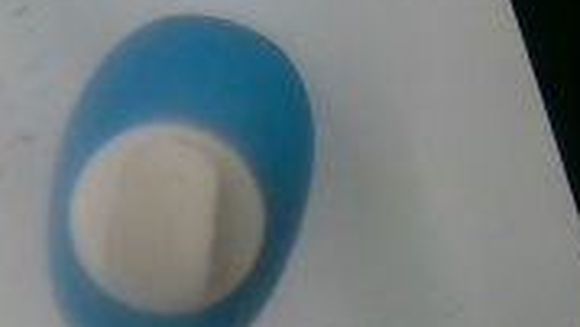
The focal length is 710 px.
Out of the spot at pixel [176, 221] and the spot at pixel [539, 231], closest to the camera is the spot at pixel [176, 221].
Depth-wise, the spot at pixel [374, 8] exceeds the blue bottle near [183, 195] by 19.4cm.
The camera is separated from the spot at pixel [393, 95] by 30.6cm.
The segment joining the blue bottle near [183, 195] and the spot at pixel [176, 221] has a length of 0.4cm.
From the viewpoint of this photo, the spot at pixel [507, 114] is 31.1cm away.
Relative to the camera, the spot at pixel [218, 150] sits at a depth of 11.1cm.
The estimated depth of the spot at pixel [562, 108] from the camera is 45.0cm.
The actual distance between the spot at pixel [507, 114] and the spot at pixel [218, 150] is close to 22.4cm.
